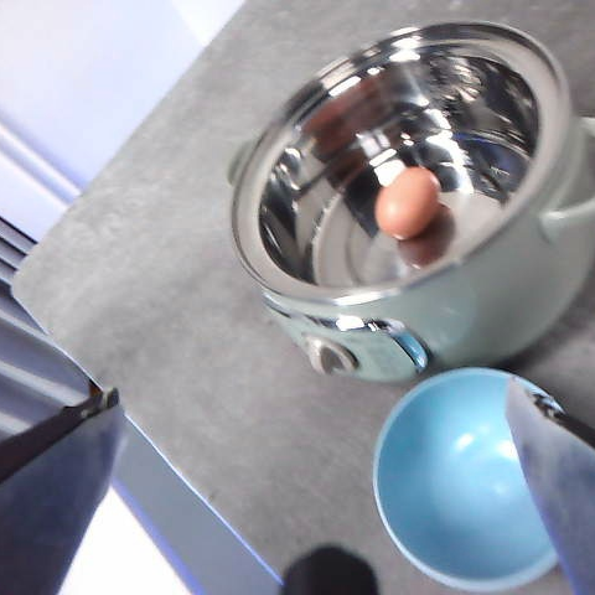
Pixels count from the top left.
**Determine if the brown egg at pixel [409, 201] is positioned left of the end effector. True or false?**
false

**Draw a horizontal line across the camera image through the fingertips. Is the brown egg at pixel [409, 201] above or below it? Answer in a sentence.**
The brown egg at pixel [409, 201] appears above the fingertips in the camera image.

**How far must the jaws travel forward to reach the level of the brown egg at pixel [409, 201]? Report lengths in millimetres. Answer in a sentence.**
To be level with the brown egg at pixel [409, 201], the gripper must still advance 287 millimetres.

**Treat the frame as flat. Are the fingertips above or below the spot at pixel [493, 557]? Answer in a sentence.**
In the frame, the fingertips are above the spot at pixel [493, 557].

